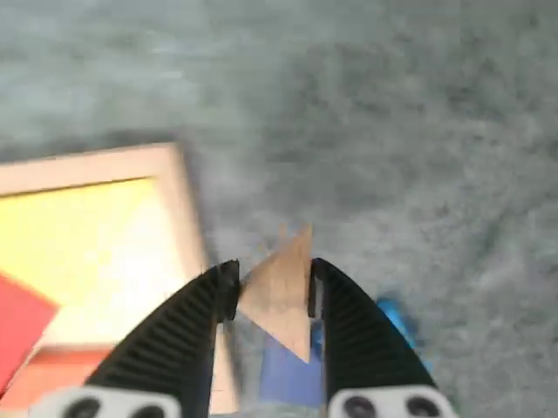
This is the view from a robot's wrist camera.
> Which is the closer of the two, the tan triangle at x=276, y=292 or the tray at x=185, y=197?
The tan triangle.
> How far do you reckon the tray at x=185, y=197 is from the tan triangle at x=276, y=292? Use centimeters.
About 4.9 cm.
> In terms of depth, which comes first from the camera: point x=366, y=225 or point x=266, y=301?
Point x=266, y=301.
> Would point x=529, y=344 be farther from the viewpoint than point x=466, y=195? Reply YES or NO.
YES.
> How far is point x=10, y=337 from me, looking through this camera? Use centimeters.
About 16.1 cm.
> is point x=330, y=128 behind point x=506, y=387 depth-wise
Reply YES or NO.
NO.
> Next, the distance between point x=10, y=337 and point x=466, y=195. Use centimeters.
About 18.8 cm.
